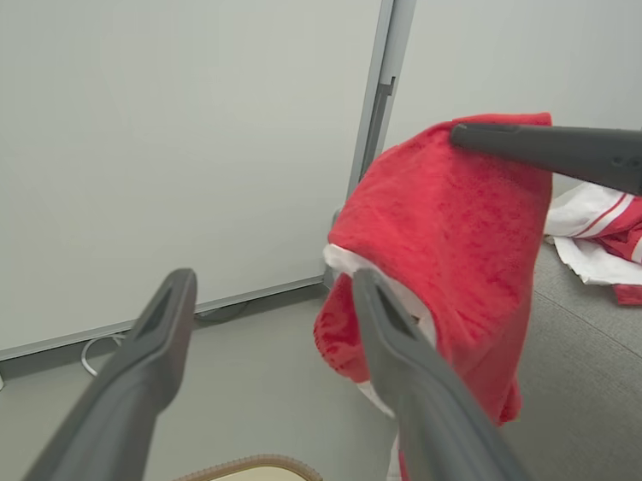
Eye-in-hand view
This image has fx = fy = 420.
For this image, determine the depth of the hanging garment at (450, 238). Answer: 19 centimetres
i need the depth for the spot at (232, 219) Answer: 75 centimetres
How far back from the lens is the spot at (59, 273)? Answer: 62 centimetres
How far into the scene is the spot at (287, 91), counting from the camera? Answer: 70 centimetres
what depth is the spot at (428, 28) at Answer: 79 centimetres
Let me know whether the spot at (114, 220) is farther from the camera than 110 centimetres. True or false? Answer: false
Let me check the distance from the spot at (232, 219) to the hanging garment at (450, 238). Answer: 60 centimetres
